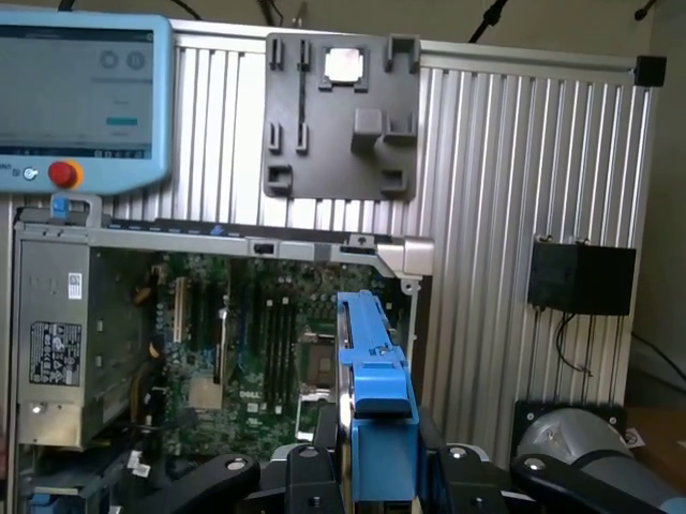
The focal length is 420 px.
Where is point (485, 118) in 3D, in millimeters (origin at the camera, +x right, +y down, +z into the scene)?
(196, -198, 577)

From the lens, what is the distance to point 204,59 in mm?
566

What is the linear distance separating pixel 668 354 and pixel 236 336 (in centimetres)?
125.5

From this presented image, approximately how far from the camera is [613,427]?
0.59 meters

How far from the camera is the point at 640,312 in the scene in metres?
1.30

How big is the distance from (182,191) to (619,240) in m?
0.61

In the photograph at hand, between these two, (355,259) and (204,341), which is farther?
(204,341)

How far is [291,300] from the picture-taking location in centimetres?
56.3

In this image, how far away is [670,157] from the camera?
126.6 cm

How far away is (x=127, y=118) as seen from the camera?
0.54m

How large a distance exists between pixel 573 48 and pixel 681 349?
101.1 cm

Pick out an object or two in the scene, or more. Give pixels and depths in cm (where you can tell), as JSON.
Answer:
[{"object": "teach pendant", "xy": [86, 96], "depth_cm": 53.5}, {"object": "grey fixture plate", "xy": [341, 119], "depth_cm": 56.6}, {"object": "disk", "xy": [373, 354]}, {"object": "open computer case", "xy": [386, 254], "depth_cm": 41.7}, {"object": "small silver chip", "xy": [346, 65], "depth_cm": 54.9}]

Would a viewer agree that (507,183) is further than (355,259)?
Yes

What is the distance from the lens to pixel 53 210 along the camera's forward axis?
41.6cm

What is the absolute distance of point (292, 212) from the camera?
1.904 ft

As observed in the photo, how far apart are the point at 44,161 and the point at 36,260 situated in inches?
7.56

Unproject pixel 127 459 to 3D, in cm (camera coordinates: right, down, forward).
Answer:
(-26.8, 24.7, 51.9)

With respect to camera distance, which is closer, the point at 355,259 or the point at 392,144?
the point at 355,259
